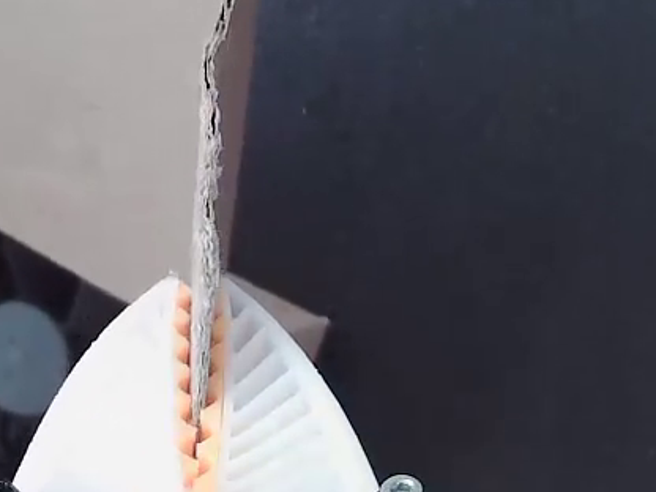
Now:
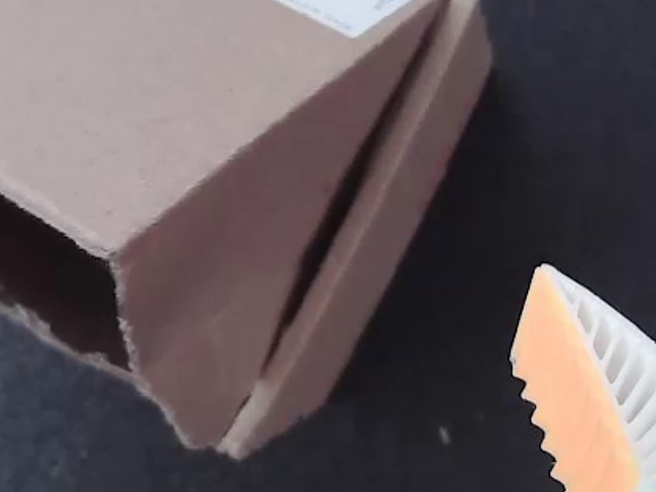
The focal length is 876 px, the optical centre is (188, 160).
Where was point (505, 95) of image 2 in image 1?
[346, 350]
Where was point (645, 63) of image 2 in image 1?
[501, 320]
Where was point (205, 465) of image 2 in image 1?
out of view
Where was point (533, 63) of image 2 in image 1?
[378, 319]
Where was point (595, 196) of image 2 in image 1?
[433, 449]
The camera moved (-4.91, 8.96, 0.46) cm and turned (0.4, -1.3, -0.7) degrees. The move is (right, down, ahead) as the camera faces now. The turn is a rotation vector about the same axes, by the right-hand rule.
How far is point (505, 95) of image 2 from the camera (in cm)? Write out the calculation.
In image 1: (346, 350)
Lens distortion: too large to triangulate
Depth by eye ≈ 27.9 cm
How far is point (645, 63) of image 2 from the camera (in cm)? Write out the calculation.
In image 1: (501, 320)
Lens distortion: too large to triangulate
Depth by eye ≈ 25.9 cm
